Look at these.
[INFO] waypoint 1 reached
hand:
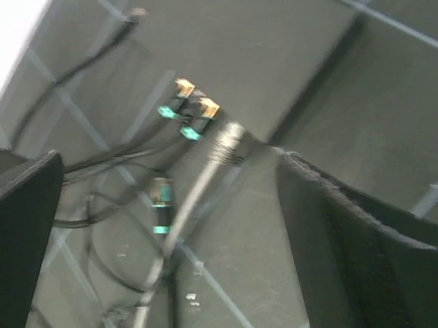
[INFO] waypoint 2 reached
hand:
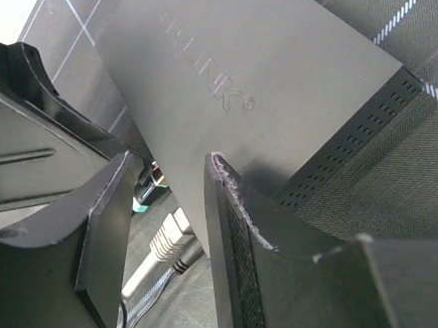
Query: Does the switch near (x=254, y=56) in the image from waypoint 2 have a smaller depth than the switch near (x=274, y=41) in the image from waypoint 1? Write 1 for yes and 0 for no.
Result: 1
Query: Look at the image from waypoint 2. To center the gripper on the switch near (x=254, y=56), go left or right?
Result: Right
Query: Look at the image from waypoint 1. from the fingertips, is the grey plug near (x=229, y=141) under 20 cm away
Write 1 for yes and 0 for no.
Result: 1
